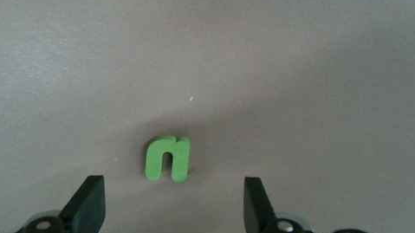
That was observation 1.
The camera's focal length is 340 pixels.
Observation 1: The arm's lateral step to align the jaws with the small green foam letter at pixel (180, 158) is 0.1 inches right.
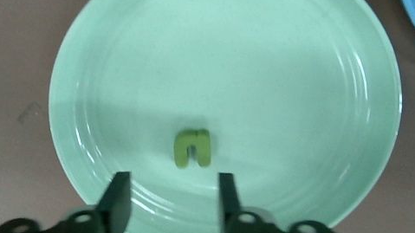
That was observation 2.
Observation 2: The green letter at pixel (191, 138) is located 2.0 inches from the end effector's fingertips.
